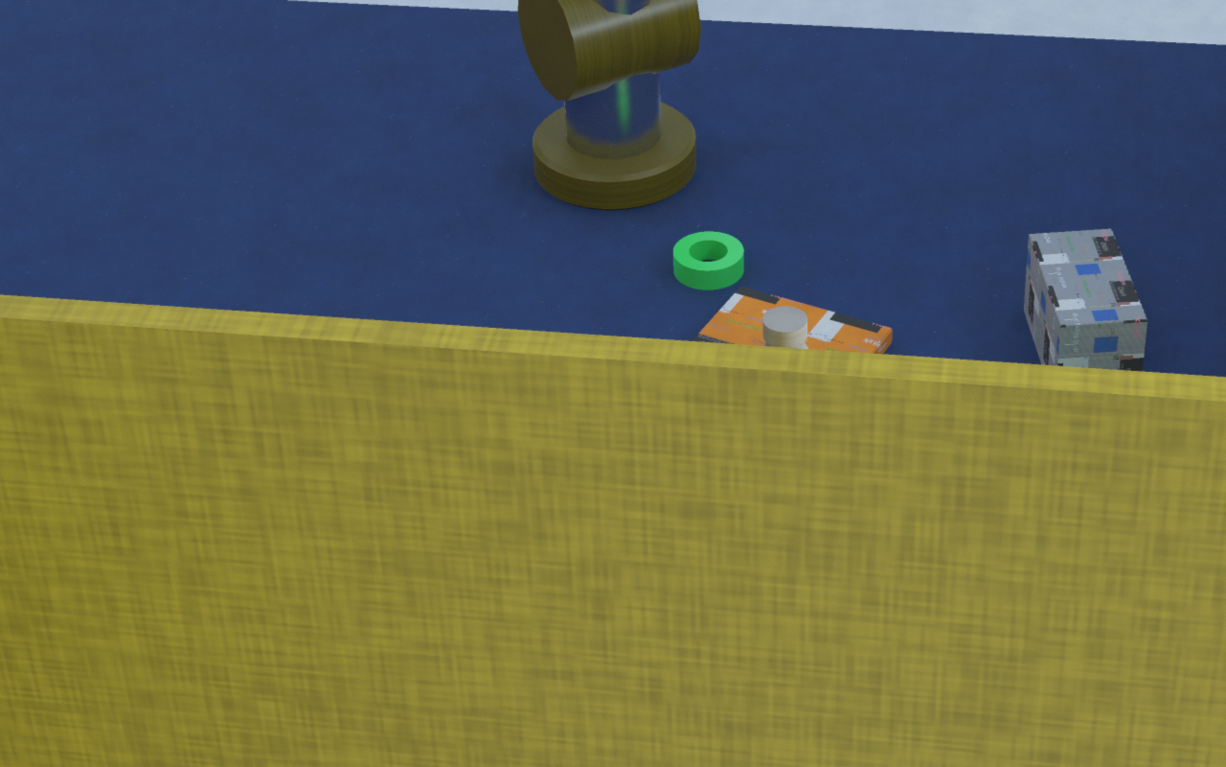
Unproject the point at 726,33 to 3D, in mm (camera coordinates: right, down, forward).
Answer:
(107, -331, 2462)

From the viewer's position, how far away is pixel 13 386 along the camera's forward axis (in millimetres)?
1377

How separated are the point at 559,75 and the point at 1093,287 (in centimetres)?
48.8

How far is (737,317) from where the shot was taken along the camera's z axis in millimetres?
2062

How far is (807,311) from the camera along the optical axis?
2.066 metres

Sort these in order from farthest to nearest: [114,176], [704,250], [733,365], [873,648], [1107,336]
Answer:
[114,176] → [704,250] → [1107,336] → [873,648] → [733,365]

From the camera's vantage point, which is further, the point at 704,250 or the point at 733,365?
the point at 704,250

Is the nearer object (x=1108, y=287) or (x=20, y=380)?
(x=20, y=380)

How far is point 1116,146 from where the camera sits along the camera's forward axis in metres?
2.272

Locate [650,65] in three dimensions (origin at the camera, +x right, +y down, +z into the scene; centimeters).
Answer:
(3.2, -26.5, 217.1)

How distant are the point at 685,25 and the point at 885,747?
2.926 ft

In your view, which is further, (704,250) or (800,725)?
(704,250)

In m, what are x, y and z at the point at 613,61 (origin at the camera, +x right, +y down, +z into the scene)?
(0.000, -0.265, 2.145)

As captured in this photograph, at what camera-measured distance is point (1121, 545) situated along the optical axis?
131.5 centimetres

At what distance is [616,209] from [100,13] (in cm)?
63.5

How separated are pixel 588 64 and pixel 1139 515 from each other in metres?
0.937

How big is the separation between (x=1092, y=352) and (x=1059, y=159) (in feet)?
1.159

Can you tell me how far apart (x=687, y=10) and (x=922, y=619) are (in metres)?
0.908

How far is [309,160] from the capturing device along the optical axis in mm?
2305

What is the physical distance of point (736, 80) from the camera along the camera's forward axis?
239.0 cm

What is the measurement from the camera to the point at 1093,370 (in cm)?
127.6

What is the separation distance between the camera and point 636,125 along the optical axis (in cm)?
220.6

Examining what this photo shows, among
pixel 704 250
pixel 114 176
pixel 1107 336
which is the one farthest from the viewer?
pixel 114 176
